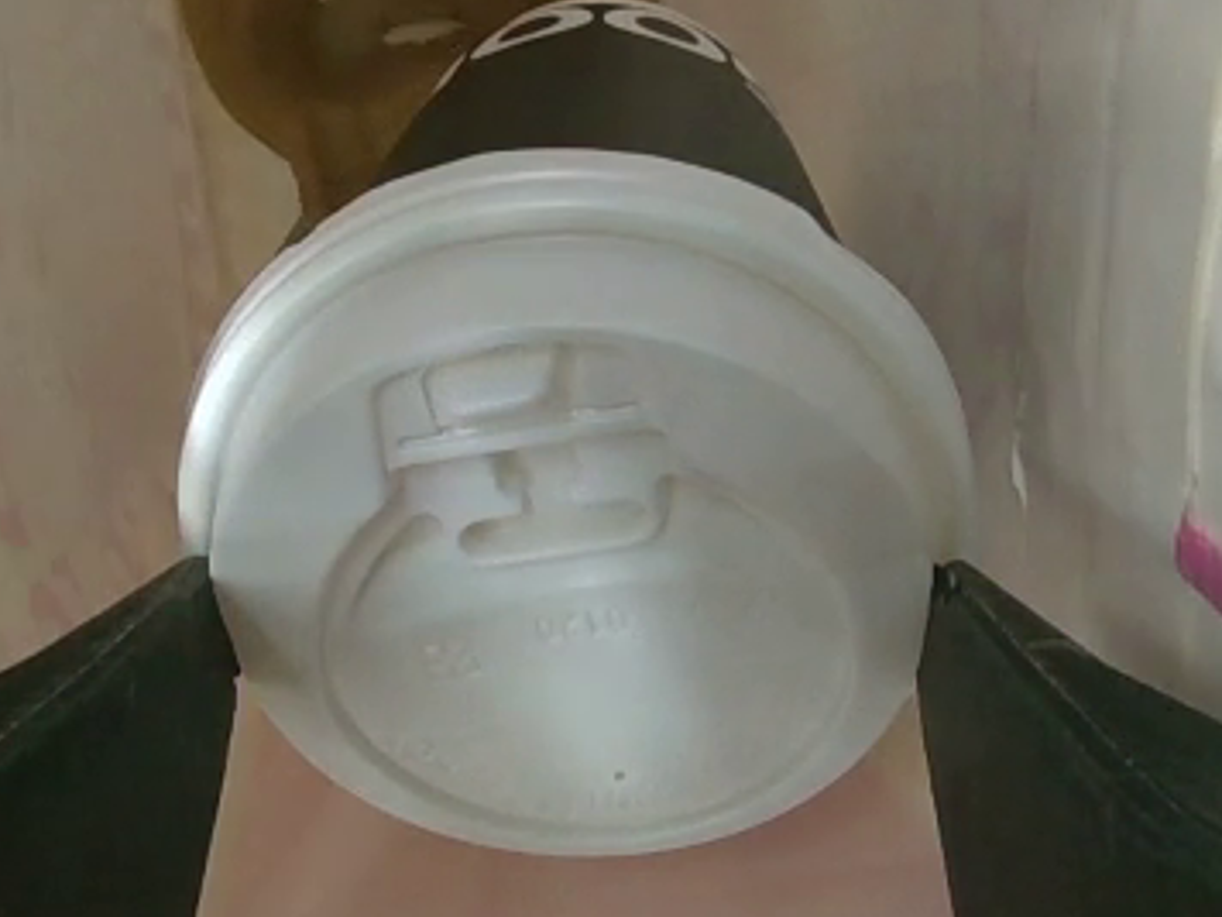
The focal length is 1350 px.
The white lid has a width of 7.9 cm.
